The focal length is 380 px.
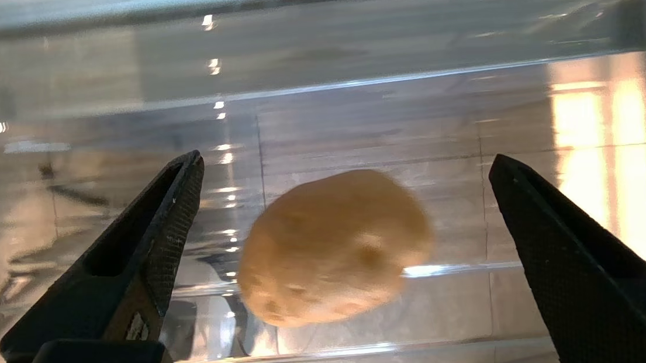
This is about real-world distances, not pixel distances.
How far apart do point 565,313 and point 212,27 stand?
21.9 cm

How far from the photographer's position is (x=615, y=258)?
0.08m

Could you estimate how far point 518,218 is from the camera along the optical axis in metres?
0.11

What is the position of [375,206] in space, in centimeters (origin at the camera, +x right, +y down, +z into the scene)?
(2.2, 1.0, 15.8)

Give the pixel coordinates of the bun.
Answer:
[333, 245]

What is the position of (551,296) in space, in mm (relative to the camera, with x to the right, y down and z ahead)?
(54, 27, 90)

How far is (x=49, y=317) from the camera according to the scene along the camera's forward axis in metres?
0.06

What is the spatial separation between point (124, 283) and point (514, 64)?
226 millimetres

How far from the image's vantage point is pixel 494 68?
218 mm

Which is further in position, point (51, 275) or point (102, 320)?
point (51, 275)

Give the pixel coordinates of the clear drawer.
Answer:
(352,82)

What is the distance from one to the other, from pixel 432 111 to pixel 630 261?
0.505 feet

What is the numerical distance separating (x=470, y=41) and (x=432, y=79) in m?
0.03

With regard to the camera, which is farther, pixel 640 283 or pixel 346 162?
pixel 346 162

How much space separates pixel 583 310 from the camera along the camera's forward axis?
0.08m

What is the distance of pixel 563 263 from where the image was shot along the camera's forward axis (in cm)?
8.6

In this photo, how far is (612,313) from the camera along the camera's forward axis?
72mm

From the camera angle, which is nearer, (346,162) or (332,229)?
(332,229)
